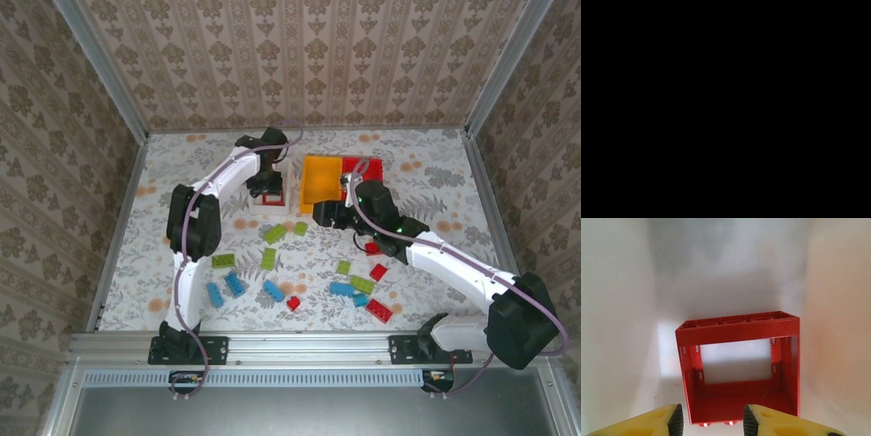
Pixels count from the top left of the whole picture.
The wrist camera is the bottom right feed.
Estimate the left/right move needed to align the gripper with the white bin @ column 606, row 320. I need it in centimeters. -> left 7.4 cm
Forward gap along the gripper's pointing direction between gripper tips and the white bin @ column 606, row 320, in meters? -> about 0.061 m
